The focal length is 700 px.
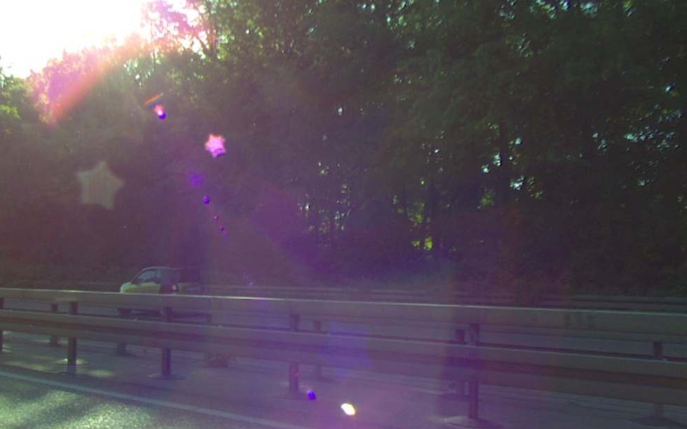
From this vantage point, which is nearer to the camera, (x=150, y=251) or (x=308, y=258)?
(x=308, y=258)

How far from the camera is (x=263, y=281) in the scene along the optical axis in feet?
103

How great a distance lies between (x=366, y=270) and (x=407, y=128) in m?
6.50

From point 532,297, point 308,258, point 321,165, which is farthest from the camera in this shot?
point 308,258

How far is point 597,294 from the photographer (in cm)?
1973

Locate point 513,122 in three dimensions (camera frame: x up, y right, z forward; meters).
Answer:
(2.46, 4.61, 20.50)

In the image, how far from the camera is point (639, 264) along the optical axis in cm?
2211

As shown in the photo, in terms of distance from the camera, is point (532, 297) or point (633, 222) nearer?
point (532, 297)

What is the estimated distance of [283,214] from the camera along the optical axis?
94.2 feet

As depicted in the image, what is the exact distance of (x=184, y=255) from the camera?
3305cm

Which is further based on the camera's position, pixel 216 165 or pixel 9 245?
pixel 9 245

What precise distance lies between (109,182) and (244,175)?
355 inches

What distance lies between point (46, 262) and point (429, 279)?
22.1m

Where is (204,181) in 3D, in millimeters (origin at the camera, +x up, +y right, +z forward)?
(1231, -5310, 26193)

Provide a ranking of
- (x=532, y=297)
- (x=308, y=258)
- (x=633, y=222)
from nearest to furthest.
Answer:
(x=532, y=297) → (x=633, y=222) → (x=308, y=258)

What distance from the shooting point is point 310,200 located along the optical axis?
85.8 ft

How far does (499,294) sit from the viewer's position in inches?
808

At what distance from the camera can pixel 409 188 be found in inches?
1189

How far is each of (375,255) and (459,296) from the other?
5778 millimetres

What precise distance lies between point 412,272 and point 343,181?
3970 mm

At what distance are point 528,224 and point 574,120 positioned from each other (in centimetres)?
359

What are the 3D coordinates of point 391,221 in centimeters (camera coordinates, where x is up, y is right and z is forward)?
(-24, 168, 2594)

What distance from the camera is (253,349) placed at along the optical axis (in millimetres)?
7408
